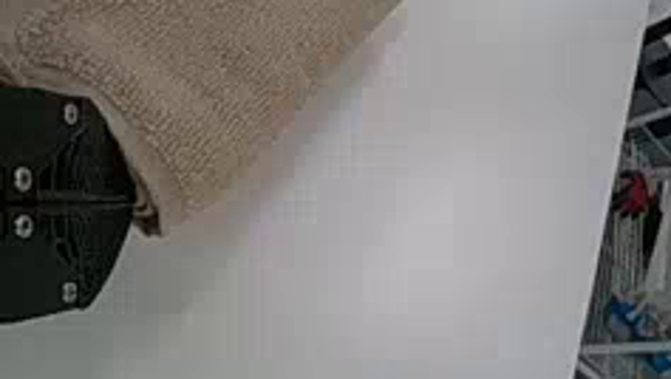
1. Do you think the spot at (360, 165) or the spot at (598, 205) is closer to the camera?
the spot at (360, 165)
2. Find the distance between the spot at (658, 89) and the camera.
2179 millimetres
3. Camera-to-spot at (612, 267) range?
1624 millimetres
4. Guess how far the spot at (491, 188) is from the lens.
341 millimetres
5. From where this photo was taken, how far away is the spot at (154, 289)?
223 millimetres
6. Not the pixel distance, the real one: how far is the spot at (658, 89) from the spot at (612, 267)?
893 millimetres
